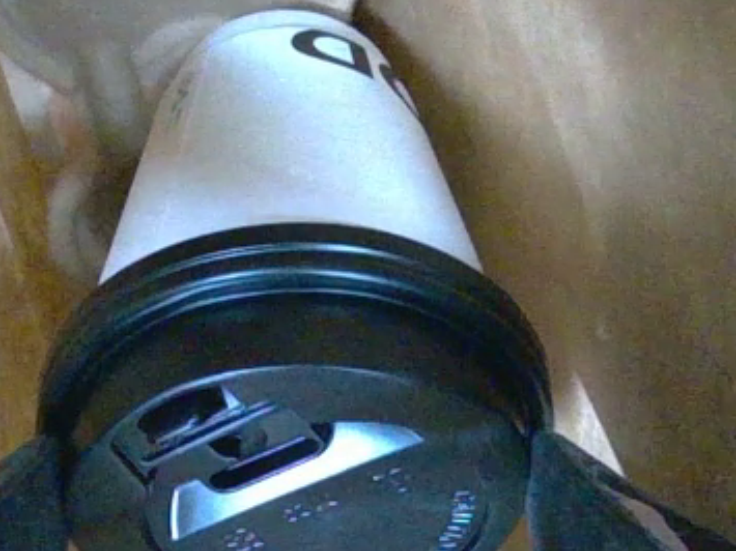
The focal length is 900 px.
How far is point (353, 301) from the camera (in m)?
0.123
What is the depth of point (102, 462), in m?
0.121
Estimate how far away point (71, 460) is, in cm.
12.2
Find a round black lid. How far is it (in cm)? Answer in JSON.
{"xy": [293, 392], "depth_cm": 11.7}
